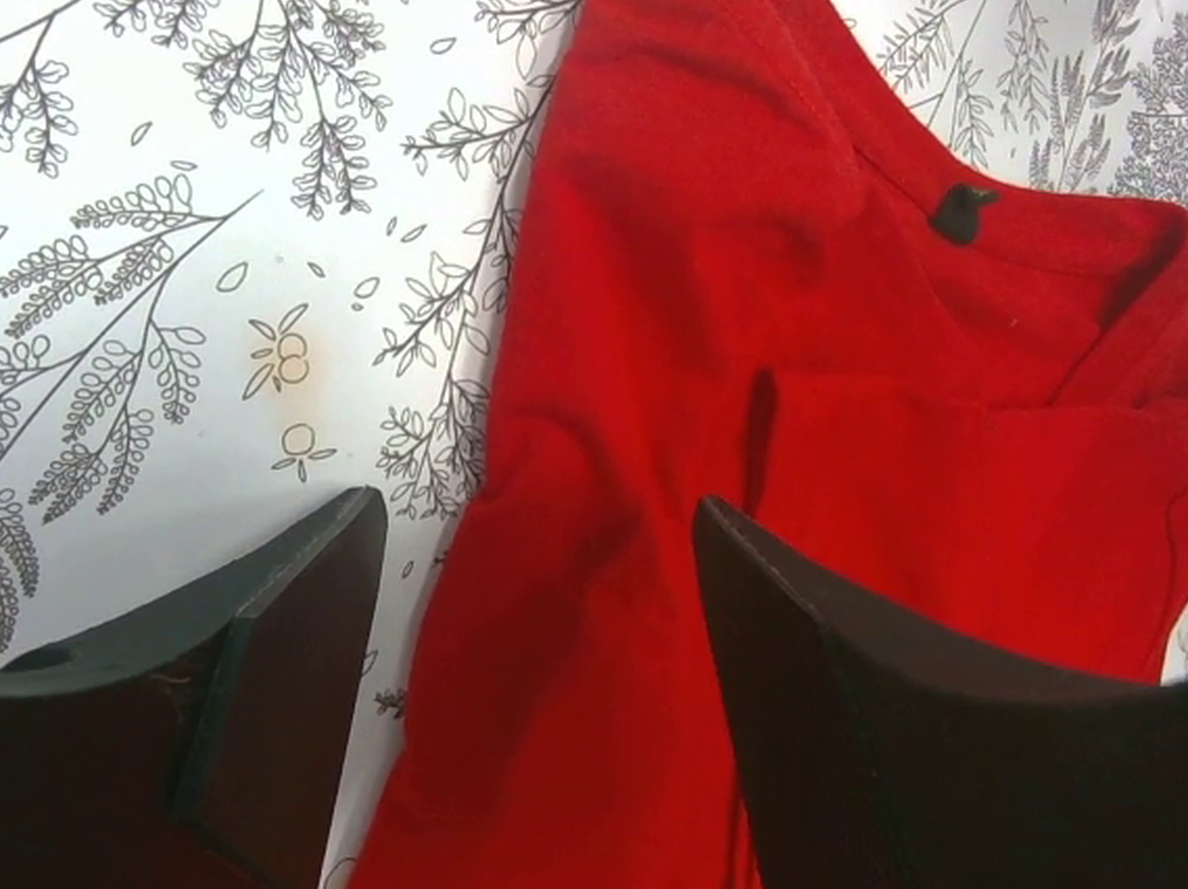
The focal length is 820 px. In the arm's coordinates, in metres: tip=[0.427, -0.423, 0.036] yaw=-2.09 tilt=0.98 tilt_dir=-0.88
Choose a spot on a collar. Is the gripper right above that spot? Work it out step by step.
Collar: at (1074, 228)
Going straight down, the gripper lands at: (515, 506)
Error right in the picture: about 0.183 m
Error up in the picture: about 0.073 m
Picture right, in the arm's axes = (cos(yaw), sin(yaw)) = (cos(-2.09), sin(-2.09)) = (-0.496, -0.868)
Picture up, in the arm's axes = (-sin(yaw), cos(yaw)) = (0.868, -0.496)
Move = error right * picture right + error up * picture up = 0.183 * (-0.496, -0.868) + 0.073 * (0.868, -0.496) = (-0.027, -0.195) m
New position = tip + move = (0.427, -0.423) + (-0.027, -0.195) = (0.400, -0.618) m
Distance to move = sqrt((-0.027)^2 + (-0.195)^2) = 0.197 m
Lined up (within 0.02 m)? 0.197 >= 0.02, so no
